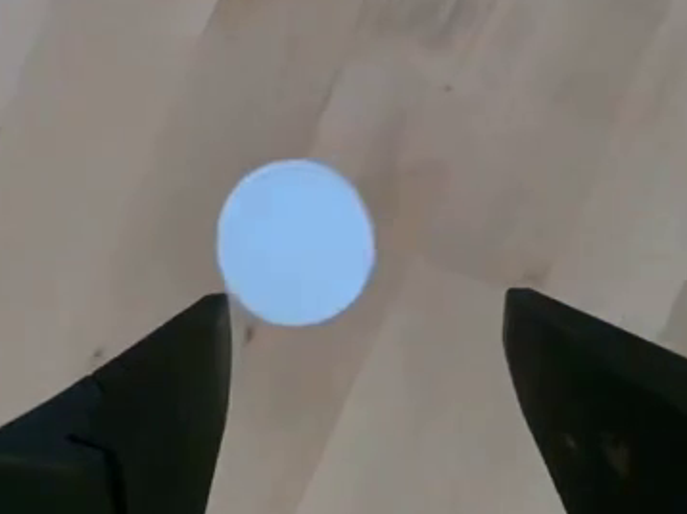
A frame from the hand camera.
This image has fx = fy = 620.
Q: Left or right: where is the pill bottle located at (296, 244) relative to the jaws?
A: left
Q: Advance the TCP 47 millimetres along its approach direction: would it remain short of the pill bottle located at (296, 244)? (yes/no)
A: no
